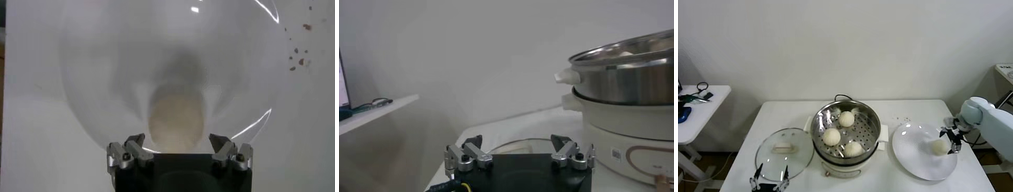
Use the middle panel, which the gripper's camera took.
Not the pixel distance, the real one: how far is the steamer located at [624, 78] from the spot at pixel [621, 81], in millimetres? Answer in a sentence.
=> Going straight from the steamer located at [624, 78] to the spot at pixel [621, 81] covers 6 mm.
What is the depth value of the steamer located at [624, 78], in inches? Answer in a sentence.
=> Looking through the camera, the steamer located at [624, 78] is about 9.5 in away.
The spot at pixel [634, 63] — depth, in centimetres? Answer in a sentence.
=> In camera coordinates, the spot at pixel [634, 63] has a depth of 22.5 cm.
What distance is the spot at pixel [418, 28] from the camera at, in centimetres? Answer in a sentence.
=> The spot at pixel [418, 28] has a depth from the camera of 67.3 cm.
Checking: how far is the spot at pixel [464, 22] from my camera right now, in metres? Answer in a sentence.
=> Relative to the camera, the spot at pixel [464, 22] sits at a depth of 0.660 m.
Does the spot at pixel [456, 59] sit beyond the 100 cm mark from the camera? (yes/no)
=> No.
